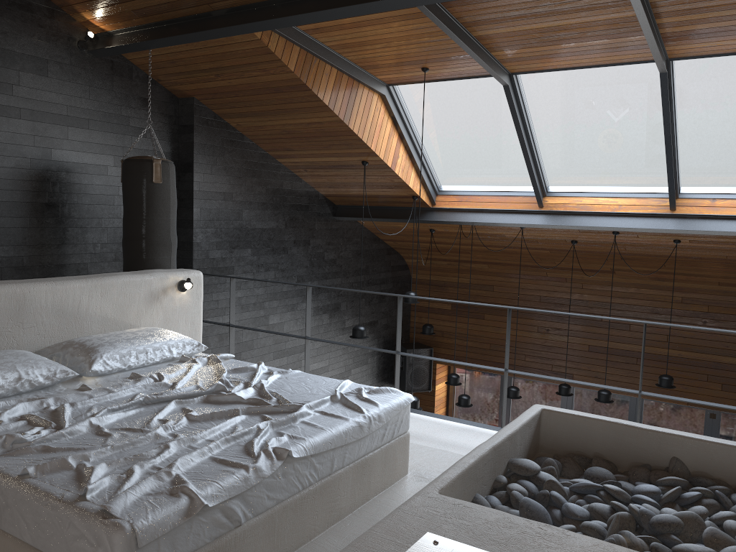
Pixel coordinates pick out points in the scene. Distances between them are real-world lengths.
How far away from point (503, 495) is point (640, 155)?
4.52 metres

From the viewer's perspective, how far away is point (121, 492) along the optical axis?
202 centimetres

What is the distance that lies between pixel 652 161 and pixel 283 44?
3640 mm

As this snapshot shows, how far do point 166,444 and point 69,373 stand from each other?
1.14 meters

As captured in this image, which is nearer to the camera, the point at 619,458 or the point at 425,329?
the point at 619,458

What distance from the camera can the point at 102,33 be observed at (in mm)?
5375

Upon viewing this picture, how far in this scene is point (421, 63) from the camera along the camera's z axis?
5771mm

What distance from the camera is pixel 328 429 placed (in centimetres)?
273

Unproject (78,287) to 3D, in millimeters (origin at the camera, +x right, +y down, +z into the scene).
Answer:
(-1732, 79, 3816)

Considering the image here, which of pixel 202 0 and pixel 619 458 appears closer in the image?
pixel 619 458

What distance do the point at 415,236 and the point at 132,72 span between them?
4367 millimetres

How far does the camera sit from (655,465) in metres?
3.03

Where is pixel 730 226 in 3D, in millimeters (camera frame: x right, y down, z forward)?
(3402, -456, 5980)

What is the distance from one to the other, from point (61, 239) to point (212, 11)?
7.38ft

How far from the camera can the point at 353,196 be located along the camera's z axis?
787 centimetres

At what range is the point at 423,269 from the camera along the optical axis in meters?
10.0

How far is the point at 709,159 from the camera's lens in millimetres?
5864

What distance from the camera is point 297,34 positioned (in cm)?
524

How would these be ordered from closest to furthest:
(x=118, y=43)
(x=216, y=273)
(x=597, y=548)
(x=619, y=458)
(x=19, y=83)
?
(x=597, y=548) → (x=619, y=458) → (x=19, y=83) → (x=118, y=43) → (x=216, y=273)

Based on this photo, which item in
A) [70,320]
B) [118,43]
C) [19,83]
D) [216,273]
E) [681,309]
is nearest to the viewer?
[70,320]

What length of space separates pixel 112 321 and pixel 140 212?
52.6 inches

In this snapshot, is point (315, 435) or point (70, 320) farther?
point (70, 320)

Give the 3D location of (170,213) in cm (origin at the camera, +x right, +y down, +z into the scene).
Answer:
(-161, -50, 522)
